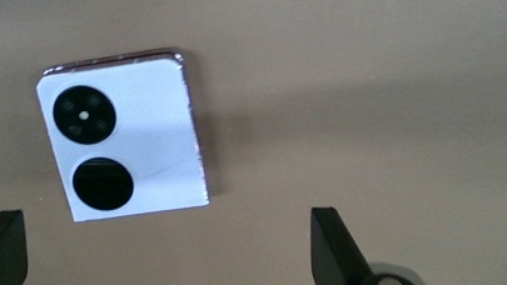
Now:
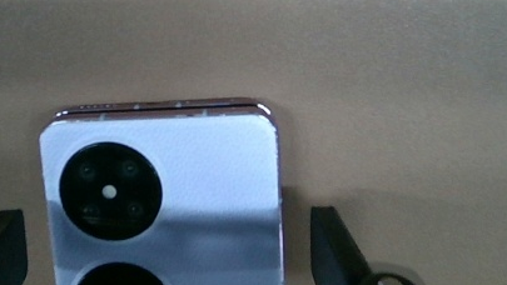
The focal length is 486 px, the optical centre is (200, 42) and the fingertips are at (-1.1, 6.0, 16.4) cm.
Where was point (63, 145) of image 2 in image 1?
[51, 90]
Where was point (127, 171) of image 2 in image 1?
[93, 102]
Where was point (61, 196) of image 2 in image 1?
[55, 121]
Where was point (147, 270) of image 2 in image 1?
[114, 160]
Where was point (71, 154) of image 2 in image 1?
[57, 95]
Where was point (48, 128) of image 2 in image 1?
[40, 81]
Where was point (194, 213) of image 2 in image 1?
[137, 123]
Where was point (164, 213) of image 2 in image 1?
[119, 125]
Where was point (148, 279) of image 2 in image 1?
[115, 165]
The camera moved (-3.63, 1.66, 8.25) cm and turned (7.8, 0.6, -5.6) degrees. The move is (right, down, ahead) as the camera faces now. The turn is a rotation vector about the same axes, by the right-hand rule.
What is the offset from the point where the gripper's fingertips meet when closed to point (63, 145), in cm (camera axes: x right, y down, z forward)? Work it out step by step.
In image 1: (51, 90)
Lens distortion: small
Without the rotation = (51, 90) rotated by (-7.8, -0.6, 5.6) degrees = (35, 143)
Disparity in x = 35 - 63 = -28 px
Pixels from centre = 35 - 200 = -165 px
Depth = (focal length * move right - pixels from centre * move ahead) / disparity = (486 * (-3.63) - (-165) * 8.25) / (-28) = (-1764.18 - (-1361.25)) / (-28) = -402.93 / (-28) = 14.4 cm
Right of the camera = (x - centre x) * depth / focal length = (63 - 200) * 14.4 / 486 = -4.1 cm
Down from the camera = (y - centre y) * depth / focal length = (145 - 42) * 14.4 / 486 = 3.1 cm
From the fingertips = (right, down, depth) - fingertips = (-4.1, 3.1, 14.4) - (-1.1, 6.0, 16.4) = (-3.0, -2.9, -2.0) cm
Would the fingertips close on that exact spot? no
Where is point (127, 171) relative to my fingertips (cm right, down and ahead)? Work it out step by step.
In image 1: (93, 102)
Lens distortion: small
Without the rotation = (93, 102) rotated by (-7.8, -0.6, 5.6) degrees = (76, 159)
Disparity in x = 76 - 127 = -51 px
Pixels from centre = 76 - 200 = -124 px
Depth = (focal length * move right - pixels from centre * move ahead) / disparity = (486 * (-3.63) - (-124) * 8.25) / (-51) = (-1764.18 - (-1023)) / (-51) = -741.18 / (-51) = 14.5 cm
Right of the camera = (x - centre x) * depth / focal length = (127 - 200) * 14.5 / 486 = -2.2 cm
Down from the camera = (y - centre y) * depth / focal length = (171 - 42) * 14.5 / 486 = 3.8 cm
From the fingertips = (right, down, depth) - fingertips = (-2.2, 3.8, 14.5) - (-1.1, 6.0, 16.4) = (-1.1, -2.2, -1.9) cm
Would the fingertips close on that exact spot? no
